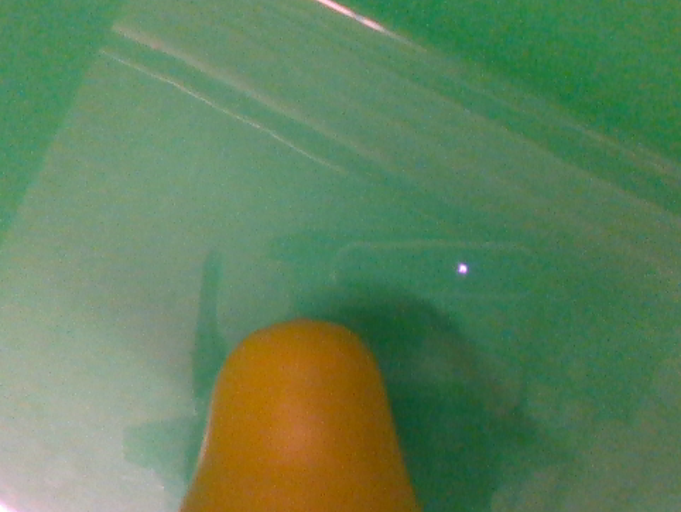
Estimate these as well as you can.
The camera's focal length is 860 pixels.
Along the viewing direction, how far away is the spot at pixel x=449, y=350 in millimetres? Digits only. 179
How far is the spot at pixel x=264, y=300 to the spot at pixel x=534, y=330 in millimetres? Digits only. 56
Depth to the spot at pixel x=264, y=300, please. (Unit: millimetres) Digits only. 180
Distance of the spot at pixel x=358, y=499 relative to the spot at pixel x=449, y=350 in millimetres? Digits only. 59
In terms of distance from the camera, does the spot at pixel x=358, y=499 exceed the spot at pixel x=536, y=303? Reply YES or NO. NO
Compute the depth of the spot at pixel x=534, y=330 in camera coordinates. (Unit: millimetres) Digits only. 179
